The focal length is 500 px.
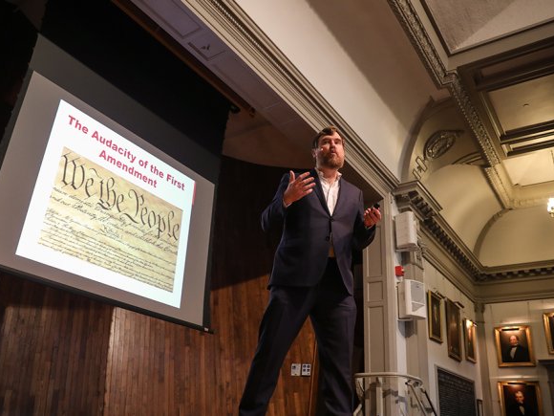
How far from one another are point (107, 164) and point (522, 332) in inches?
290

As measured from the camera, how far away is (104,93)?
3.00m

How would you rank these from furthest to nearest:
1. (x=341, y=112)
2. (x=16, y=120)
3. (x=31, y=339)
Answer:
(x=341, y=112) → (x=31, y=339) → (x=16, y=120)

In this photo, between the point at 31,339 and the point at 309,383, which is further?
the point at 309,383

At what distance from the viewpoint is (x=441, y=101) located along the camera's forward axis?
18.3 ft

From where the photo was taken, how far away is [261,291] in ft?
17.2

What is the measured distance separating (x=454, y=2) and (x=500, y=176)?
3.62 meters

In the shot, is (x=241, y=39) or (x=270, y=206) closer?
(x=270, y=206)

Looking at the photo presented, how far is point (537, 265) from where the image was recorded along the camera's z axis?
8.17 metres

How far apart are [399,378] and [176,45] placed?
3472mm

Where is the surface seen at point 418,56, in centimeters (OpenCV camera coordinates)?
(138, -147, 489)

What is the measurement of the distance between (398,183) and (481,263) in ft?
13.8

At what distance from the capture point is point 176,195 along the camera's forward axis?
3317 millimetres

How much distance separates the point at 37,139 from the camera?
2.49m

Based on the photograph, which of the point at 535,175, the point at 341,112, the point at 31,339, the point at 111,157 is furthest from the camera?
the point at 535,175

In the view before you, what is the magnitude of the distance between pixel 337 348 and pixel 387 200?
12.1ft

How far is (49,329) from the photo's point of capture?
12.8 ft

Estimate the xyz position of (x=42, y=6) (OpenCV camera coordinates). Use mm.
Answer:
(-2023, -1738, 4232)

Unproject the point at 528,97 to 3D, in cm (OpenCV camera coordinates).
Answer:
(287, -126, 575)

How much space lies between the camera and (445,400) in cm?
605

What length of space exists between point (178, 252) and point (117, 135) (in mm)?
827

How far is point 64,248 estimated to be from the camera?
2.46m
